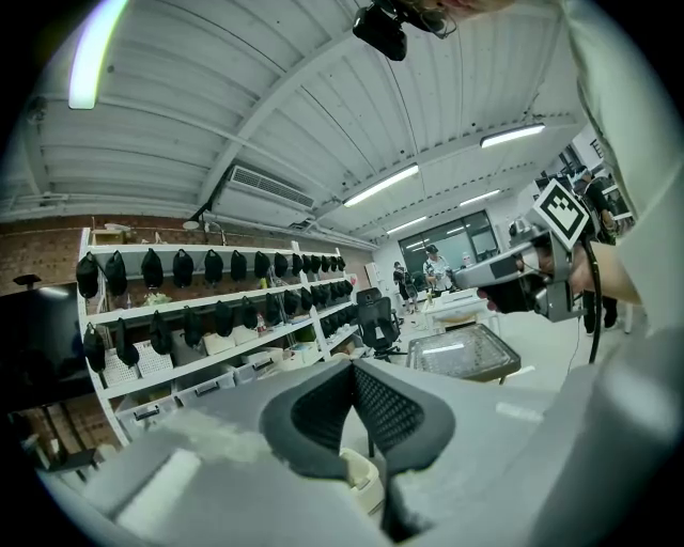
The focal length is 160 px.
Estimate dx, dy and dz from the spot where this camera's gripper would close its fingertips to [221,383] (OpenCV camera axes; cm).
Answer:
(-82.7, 65.4, 69.7)

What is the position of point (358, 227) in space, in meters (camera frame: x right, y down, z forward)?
(0.377, -1.338, 4.135)

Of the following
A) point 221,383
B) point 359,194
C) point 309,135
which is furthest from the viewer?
point 359,194

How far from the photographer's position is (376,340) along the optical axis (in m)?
1.97

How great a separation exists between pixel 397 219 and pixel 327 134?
9.138 ft

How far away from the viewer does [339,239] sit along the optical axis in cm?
357.3

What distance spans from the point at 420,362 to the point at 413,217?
155.07 inches

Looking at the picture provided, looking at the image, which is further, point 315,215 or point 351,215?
point 351,215

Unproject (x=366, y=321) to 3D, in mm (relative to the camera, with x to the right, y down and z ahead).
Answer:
(282, 566, 2037)

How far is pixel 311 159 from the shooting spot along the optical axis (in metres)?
1.67

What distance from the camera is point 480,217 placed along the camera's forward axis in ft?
12.67

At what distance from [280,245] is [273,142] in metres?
1.52

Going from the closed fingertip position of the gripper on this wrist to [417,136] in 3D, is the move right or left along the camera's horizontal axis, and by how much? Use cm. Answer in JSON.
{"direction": "right", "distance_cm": 90.5}

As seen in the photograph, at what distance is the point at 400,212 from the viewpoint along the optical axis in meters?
3.65

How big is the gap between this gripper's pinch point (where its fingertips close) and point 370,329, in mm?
2029

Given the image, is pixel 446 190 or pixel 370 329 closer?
pixel 370 329

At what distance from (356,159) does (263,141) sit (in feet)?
3.81

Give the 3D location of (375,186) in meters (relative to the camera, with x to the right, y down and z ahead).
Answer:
(0.419, -1.223, 1.967)

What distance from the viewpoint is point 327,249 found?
365.3cm

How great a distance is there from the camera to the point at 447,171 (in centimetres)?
231.6

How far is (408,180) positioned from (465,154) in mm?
1065

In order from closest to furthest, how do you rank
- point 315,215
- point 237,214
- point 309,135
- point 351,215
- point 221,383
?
point 221,383, point 309,135, point 237,214, point 315,215, point 351,215

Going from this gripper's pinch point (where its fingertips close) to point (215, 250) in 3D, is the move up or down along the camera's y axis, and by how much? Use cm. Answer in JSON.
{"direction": "up", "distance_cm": 27.1}

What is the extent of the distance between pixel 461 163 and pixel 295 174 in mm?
2772

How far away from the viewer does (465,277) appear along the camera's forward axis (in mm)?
173

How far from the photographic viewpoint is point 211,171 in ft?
3.96

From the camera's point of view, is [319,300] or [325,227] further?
[325,227]
